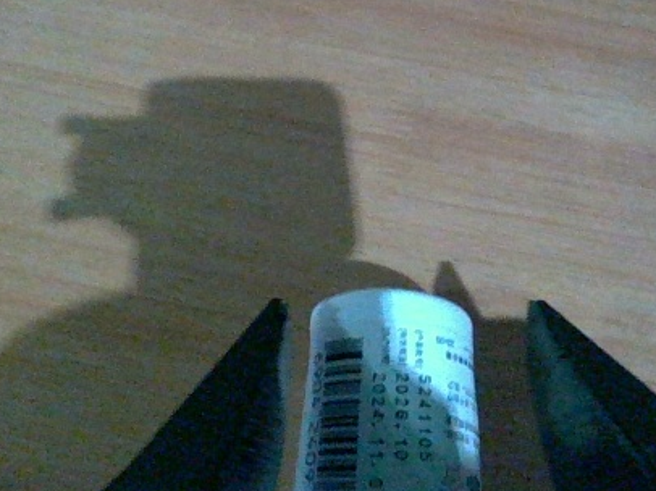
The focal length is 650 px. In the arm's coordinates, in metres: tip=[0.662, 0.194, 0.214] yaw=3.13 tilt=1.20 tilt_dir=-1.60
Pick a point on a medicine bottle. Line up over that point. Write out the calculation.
Medicine bottle: pixel (386, 433)
Where the gripper would land: (401, 324)
Gap right in the image ≈ -0.003 m
Gap up in the image ≈ -0.016 m
Image right, in the arm's axes = (cos(yaw), sin(yaw)) = (cos(3.13), sin(3.13)) = (-1.000, 0.012)
Image up, in the arm's axes = (-sin(yaw), cos(yaw)) = (-0.012, -1.000)
Move = gap right × image right + gap up × image up = -0.003 × (-1.000, 0.012) + (-0.016) × (-0.012, -1.000) = (0.003, 0.016) m
Goal = tip + move = (0.662, 0.194) + (0.003, 0.016) = (0.665, 0.210) m
Distance to move = √(0.003² + 0.016²) = 0.016 m
Lined up before the move (within 0.02 m)? 0.016 < 0.02, so yes
